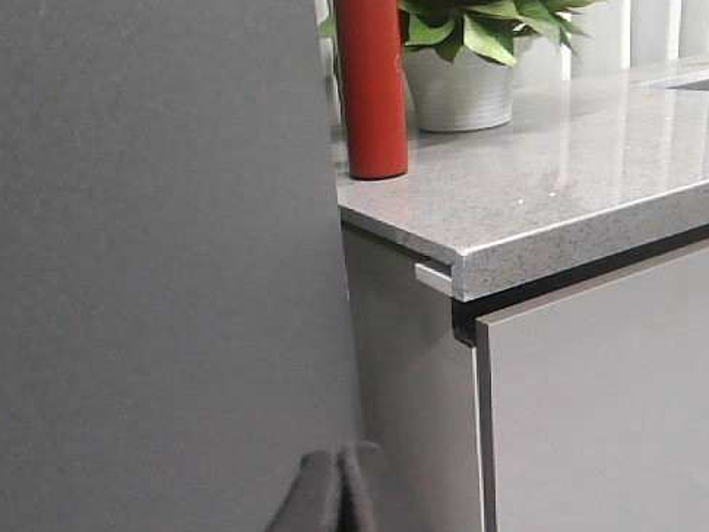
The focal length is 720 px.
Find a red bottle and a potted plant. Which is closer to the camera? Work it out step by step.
Red bottle: pixel (372, 88), depth ≈ 79.9 cm
Potted plant: pixel (462, 91), depth ≈ 97.6 cm
Depths: 79.9 < 97.6
Answer: red bottle
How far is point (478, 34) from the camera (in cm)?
88.7
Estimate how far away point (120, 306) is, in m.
0.44
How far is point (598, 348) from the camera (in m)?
0.70
